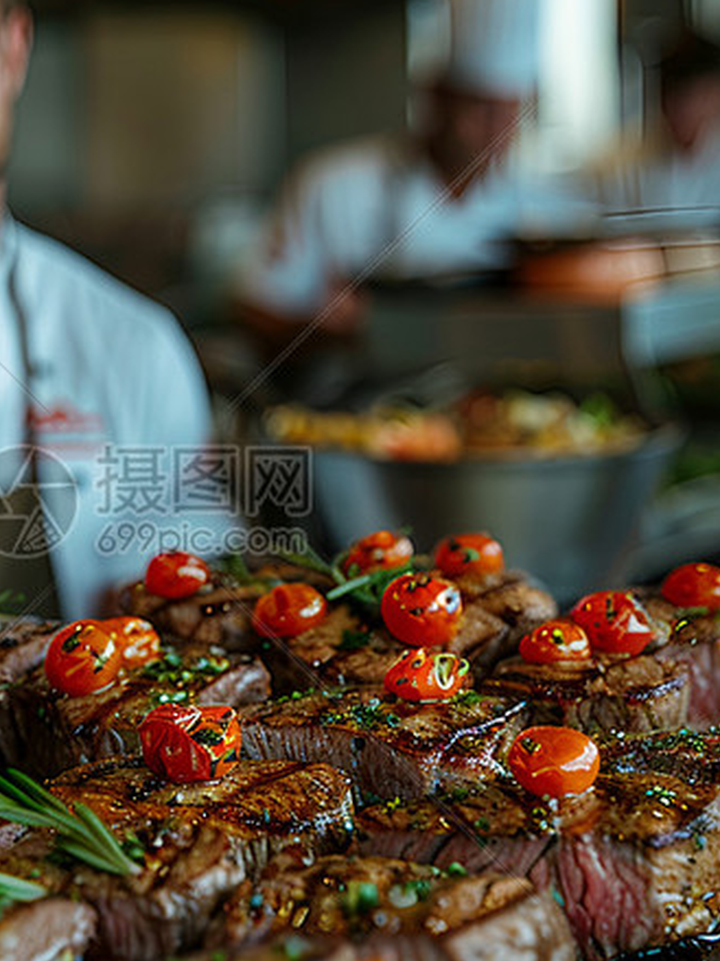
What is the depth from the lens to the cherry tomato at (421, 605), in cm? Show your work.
Edges: (380, 610), (462, 610)
Actual size across the view ≈ 3.6 cm
Apparent size = 462 - 380 = 82 px
Focal length ≈ 2150 px
Depth = focal length × actual size / apparent size = 2150 × 3.6 / 82 = 94.4 cm
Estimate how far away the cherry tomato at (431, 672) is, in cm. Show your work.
Edges: (385, 675), (468, 675)
Actual size across the view ≈ 3.5 cm
Apparent size = 468 - 385 = 83 px
Depth = focal length × actual size / apparent size = 2150 × 3.5 / 83 = 90.7 cm
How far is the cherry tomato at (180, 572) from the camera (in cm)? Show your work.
Edges: (144, 577), (209, 577)
Actual size across the view ≈ 3.1 cm
Apparent size = 209 - 144 = 65 px
Depth = focal length × actual size / apparent size = 2150 × 3.1 / 65 = 102.5 cm
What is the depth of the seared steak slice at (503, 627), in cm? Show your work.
Edges: (463, 615), (557, 615)
Actual size across the view ≈ 4.4 cm
Apparent size = 557 - 463 = 94 px
Depth = focal length × actual size / apparent size = 2150 × 4.4 / 94 = 100.6 cm
